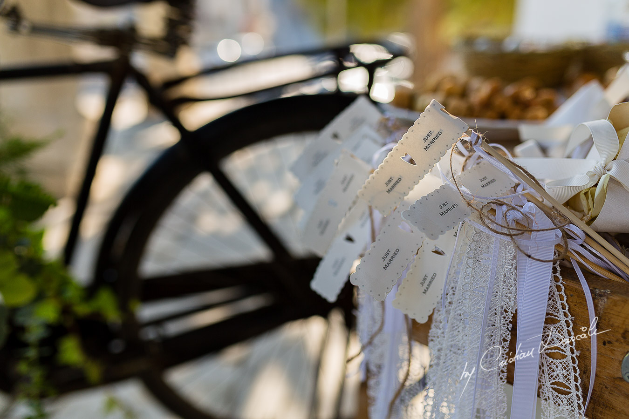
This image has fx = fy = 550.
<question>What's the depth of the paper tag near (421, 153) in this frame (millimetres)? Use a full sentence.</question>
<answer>The distance between the lens and the paper tag near (421, 153) is 503 mm.</answer>
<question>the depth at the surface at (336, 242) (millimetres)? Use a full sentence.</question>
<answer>From where the picture was taken, the surface at (336, 242) is about 610 mm away.</answer>
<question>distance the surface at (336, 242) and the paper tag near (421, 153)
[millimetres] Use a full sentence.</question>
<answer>Taking depth into account, the surface at (336, 242) and the paper tag near (421, 153) are 157 mm apart.</answer>
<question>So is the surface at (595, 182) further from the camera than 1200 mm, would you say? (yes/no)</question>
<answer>No</answer>
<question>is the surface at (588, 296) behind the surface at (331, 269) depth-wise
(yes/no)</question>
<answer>No</answer>
